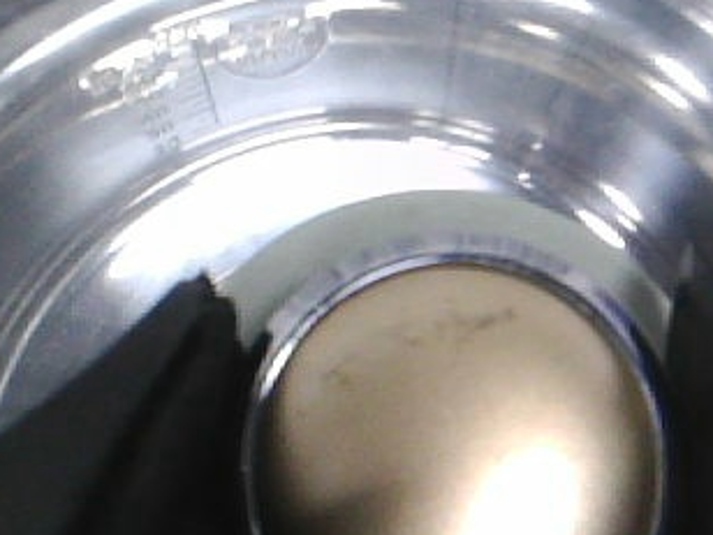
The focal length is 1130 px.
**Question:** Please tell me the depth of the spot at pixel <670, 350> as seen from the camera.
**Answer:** The camera is 11.9 centimeters from the spot at pixel <670, 350>.

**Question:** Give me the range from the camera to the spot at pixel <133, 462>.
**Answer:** The depth is 9.1 centimeters.

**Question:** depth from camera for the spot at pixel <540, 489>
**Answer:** Maybe 10.5 centimeters.

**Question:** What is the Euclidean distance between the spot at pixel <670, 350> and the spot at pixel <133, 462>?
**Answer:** That's roughly 5.7 centimeters.

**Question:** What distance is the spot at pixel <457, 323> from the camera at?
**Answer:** Its depth is about 11.1 centimeters.

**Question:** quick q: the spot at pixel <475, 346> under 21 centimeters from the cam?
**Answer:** yes

